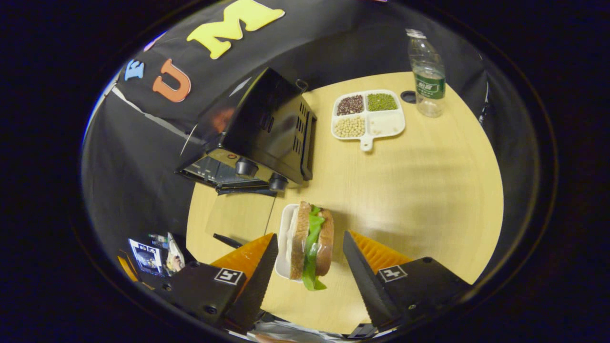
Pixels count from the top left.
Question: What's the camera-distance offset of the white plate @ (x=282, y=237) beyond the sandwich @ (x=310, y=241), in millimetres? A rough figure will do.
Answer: 119 millimetres

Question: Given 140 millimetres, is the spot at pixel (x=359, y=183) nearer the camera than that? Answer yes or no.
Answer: no

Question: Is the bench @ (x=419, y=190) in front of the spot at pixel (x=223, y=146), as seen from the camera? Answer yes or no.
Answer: no

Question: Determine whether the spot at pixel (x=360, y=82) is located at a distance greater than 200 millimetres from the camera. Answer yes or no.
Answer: yes

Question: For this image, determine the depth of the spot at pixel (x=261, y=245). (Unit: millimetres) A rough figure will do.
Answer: 112 millimetres

